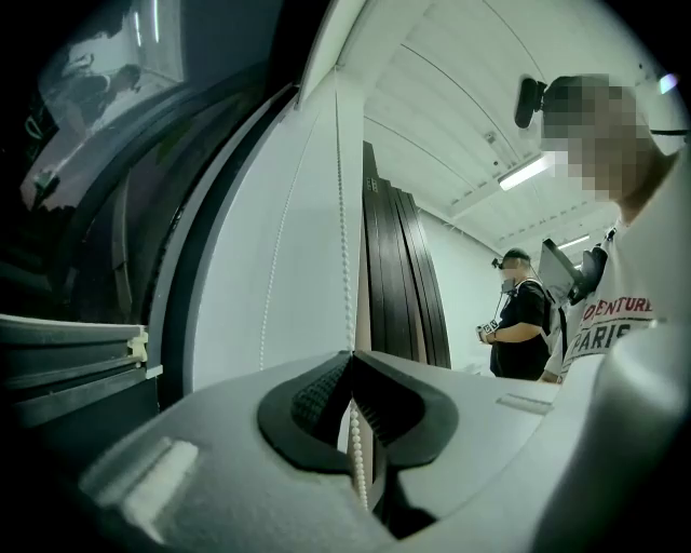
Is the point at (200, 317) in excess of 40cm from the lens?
No
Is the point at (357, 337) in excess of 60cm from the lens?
No
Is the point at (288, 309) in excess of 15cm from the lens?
Yes
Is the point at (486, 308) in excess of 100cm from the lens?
Yes
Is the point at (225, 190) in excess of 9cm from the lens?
Yes
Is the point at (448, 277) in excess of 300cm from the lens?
No
